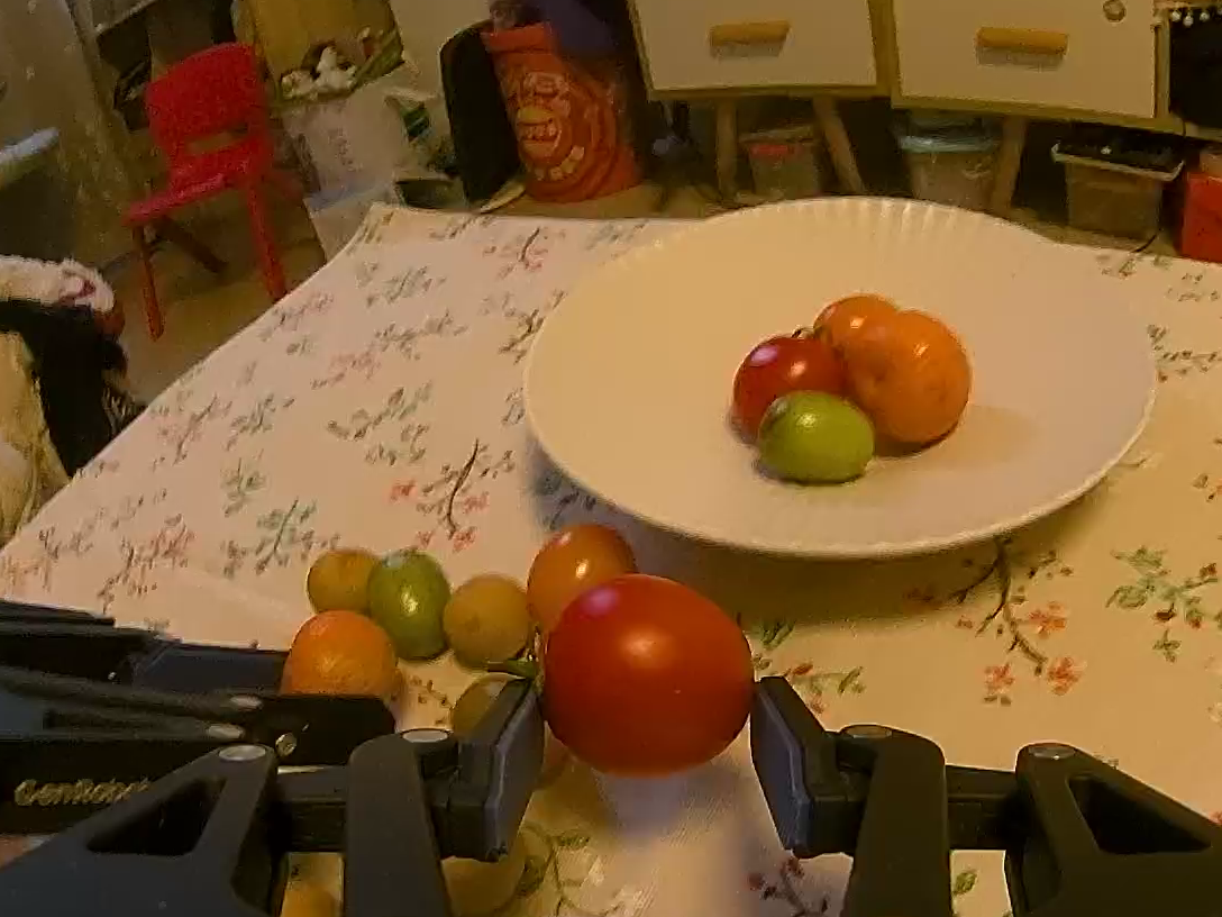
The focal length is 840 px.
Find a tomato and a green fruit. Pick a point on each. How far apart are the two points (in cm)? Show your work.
Tomato: pixel (648, 671), depth ≈ 13.1 cm
Green fruit: pixel (810, 437), depth ≈ 24.1 cm
Offset in the image plane ≈ 6.6 cm
Depth offset = 24.1 − 13.1 = 11.0 cm
Total distance = √(offset in the image plane² + depth offset²) = √(6.6² + 11.0²) = 12.8 cm
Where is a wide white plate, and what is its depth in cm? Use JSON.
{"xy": [629, 371], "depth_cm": 29.7}
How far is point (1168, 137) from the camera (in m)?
0.89
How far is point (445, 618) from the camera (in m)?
0.24
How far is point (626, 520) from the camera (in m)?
0.28
